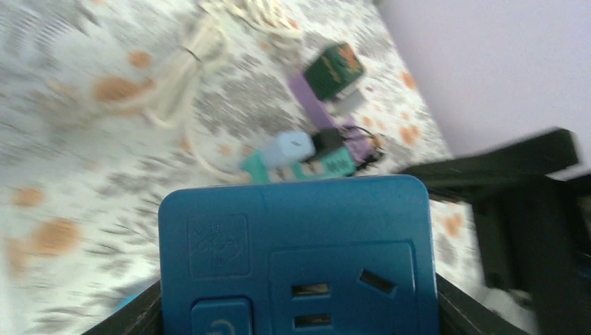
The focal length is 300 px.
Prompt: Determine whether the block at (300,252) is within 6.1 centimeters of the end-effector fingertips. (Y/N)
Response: Y.

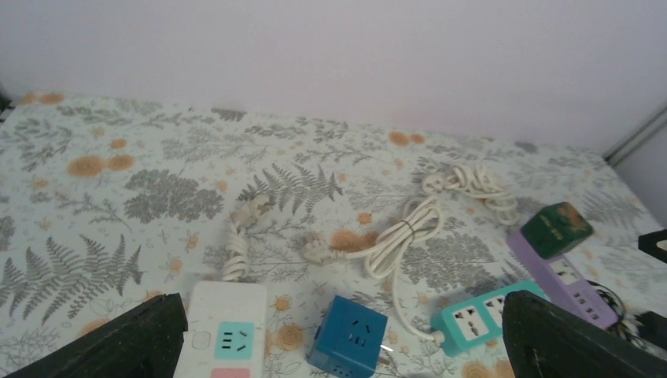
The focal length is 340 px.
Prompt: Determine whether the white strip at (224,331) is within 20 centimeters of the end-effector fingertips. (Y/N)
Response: N.

